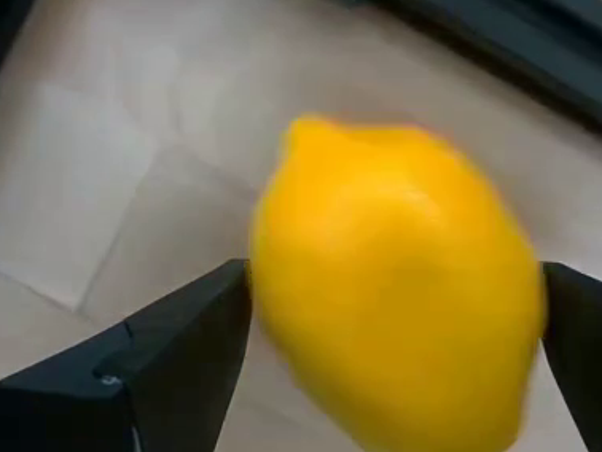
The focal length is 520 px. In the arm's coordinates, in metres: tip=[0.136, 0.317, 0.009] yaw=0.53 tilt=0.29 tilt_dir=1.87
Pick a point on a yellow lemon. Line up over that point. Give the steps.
Yellow lemon: pixel (398, 300)
Spot straight below the gripper: (378, 286)
Offset right in the image: about 0.000 m
Offset up in the image: about 0.004 m
Image right, in the arm's axes = (cos(yaw), sin(yaw)) = (cos(0.53), sin(0.53)) = (0.863, 0.506)
Image up, in the arm's axes = (-sin(yaw), cos(yaw)) = (-0.506, 0.863)
Move = offset right * image right + offset up * image up = 0.000 * (0.863, 0.506) + 0.004 * (-0.506, 0.863) = (-0.002, 0.003) m
New position = tip + move = (0.136, 0.317) + (-0.002, 0.003) = (0.134, 0.320) m
Length of the move = sqrt((-0.002)^2 + 0.003^2) = 0.004 m
Lined up to begin with (within 0.02 m)? 0.004 < 0.02, so yes
